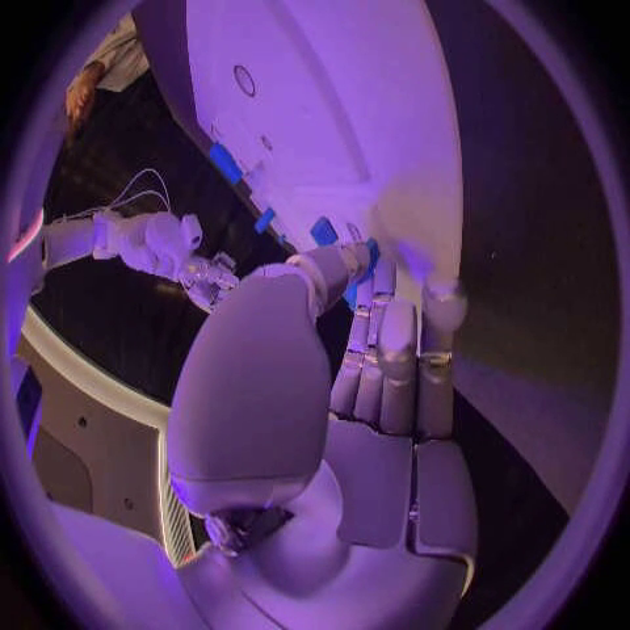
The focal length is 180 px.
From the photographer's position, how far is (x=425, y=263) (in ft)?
0.316

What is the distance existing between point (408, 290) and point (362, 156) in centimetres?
9.1

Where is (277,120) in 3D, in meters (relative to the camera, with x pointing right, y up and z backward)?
(-0.025, 0.100, -0.085)

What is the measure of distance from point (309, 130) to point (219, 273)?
10.56 inches

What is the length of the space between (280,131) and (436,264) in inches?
4.78

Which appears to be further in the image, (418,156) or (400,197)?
(400,197)

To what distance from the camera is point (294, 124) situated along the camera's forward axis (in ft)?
0.262

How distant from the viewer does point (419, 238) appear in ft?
0.286

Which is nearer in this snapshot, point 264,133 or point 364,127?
point 364,127

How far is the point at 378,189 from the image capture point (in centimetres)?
8.5

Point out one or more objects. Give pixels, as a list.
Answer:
- board [341, 106]

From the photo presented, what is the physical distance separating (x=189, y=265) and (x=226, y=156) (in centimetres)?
17.4

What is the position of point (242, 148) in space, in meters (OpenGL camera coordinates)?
(-0.081, 0.143, -0.149)

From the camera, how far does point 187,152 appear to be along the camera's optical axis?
0.389 meters

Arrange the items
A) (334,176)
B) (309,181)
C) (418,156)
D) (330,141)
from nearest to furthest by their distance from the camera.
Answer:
(418,156) < (330,141) < (334,176) < (309,181)

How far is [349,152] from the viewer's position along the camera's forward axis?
73 mm

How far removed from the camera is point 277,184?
0.571 feet

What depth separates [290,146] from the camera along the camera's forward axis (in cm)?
10.1
